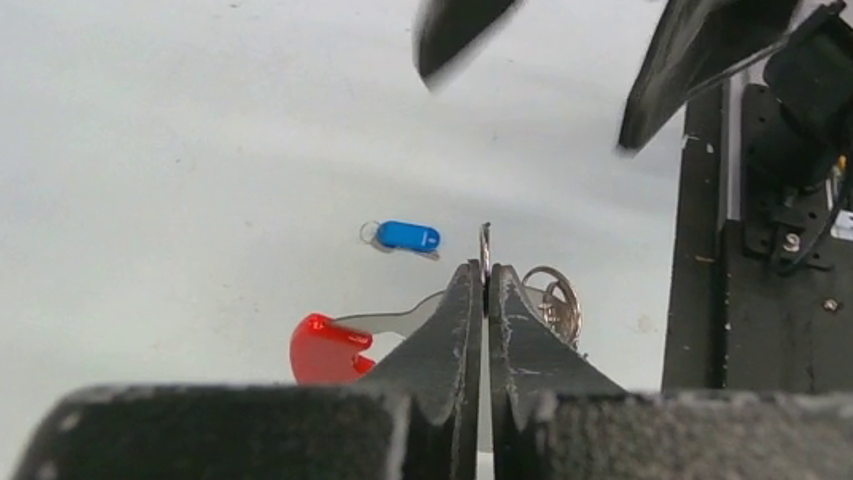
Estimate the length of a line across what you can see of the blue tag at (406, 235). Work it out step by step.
Physical size ≈ 4.6 cm
Opposite edges: (378, 231), (437, 241)
Apparent size = √((437 - 378)² + (241 - 231)²) = 60 px
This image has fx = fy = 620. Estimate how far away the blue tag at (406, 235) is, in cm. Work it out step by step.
Depth = focal length × physical size / apparent size = 620 × 4.6 / 60 = 47.5 cm
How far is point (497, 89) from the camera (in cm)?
58.7
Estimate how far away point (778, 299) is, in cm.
46.4
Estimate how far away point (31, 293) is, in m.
0.432
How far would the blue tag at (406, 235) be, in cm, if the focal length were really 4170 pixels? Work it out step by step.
Depth = focal length × physical size / apparent size = 4170 × 4.6 / 60 = 319.7 cm
